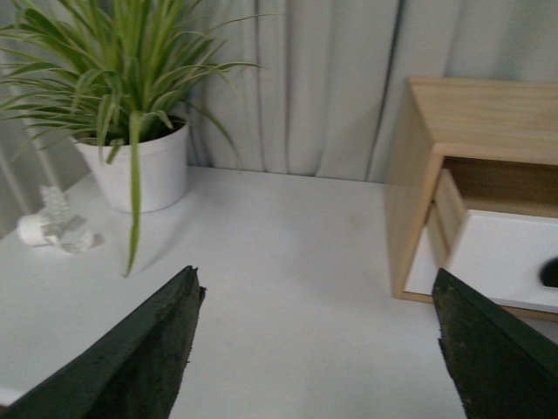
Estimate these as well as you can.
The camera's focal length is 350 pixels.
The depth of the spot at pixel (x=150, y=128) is 0.525 m.
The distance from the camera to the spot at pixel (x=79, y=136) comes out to 0.517 m.
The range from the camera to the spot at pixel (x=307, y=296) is 0.446 m.
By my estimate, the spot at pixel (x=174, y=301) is 0.080 m from the camera.
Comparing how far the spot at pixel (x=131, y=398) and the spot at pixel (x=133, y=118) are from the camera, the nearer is the spot at pixel (x=131, y=398).
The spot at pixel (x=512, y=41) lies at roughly 0.498 m from the camera.
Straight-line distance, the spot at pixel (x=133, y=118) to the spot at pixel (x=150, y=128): 0.077 m.
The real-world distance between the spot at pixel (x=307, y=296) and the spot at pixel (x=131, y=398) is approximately 0.392 m.
